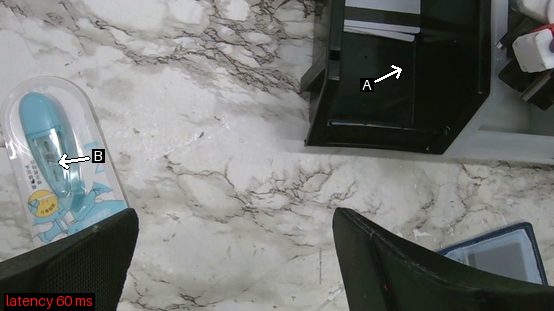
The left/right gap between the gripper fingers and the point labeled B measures 14.3 centimeters to the left.
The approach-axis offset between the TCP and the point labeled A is 19.0 centimeters.
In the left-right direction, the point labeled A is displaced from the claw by 14.7 centimeters to the right.
